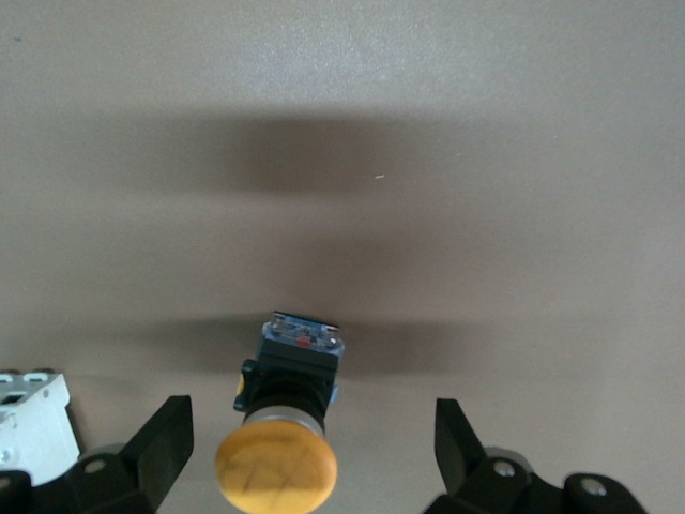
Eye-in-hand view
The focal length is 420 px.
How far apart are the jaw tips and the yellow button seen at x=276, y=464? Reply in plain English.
The yellow button seen at x=276, y=464 sits 3.8 cm from the gripper's fingertips.

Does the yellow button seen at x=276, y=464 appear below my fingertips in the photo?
Yes.

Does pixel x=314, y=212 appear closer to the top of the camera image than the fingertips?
Yes.

